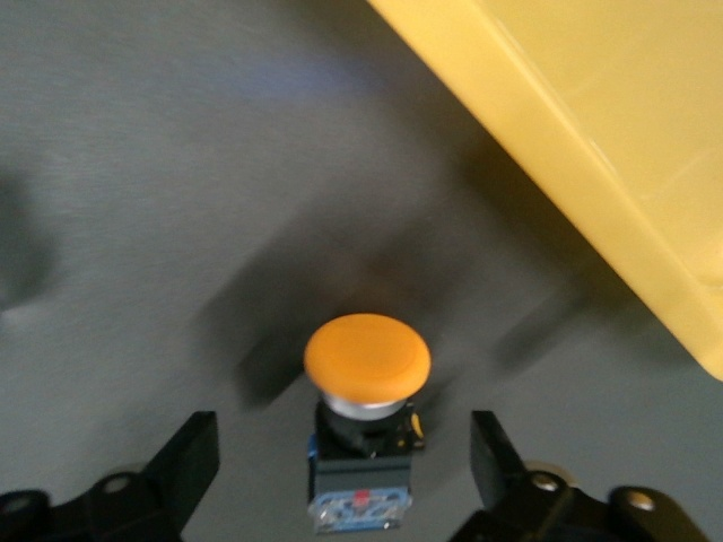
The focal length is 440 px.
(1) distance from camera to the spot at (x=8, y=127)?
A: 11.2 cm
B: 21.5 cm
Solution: A
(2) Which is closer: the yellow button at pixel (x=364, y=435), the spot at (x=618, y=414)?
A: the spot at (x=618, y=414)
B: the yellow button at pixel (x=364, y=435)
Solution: B
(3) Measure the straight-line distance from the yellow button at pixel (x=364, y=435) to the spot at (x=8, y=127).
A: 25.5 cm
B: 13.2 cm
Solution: B
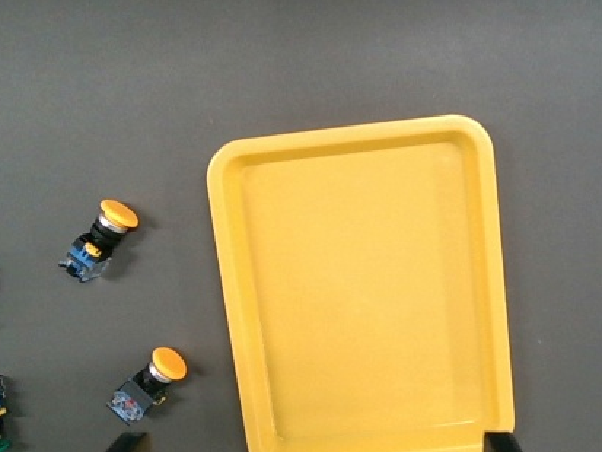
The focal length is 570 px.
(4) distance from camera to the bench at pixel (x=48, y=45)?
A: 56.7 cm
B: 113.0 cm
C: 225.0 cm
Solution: A
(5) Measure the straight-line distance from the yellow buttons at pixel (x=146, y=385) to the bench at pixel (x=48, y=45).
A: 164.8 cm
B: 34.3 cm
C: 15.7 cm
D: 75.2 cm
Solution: B
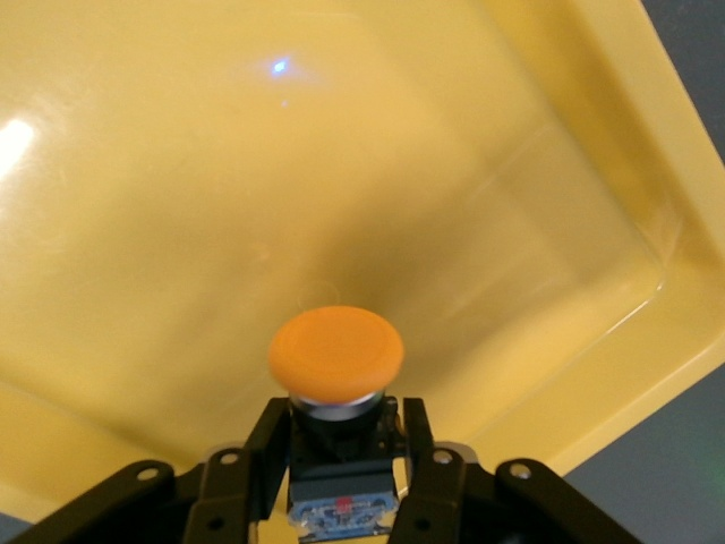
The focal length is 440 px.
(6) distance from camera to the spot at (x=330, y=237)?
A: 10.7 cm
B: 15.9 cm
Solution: B
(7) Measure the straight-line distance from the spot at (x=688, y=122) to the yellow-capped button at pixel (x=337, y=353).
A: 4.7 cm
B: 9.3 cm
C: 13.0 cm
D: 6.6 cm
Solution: C
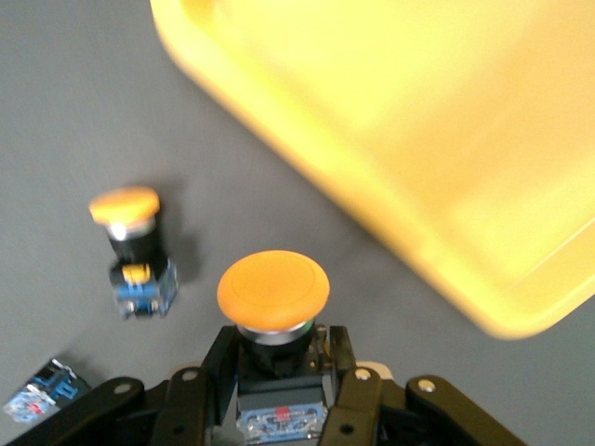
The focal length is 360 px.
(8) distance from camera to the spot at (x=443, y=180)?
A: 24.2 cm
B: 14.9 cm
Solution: A
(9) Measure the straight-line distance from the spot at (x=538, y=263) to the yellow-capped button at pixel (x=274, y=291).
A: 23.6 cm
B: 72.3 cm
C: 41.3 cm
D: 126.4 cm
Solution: A
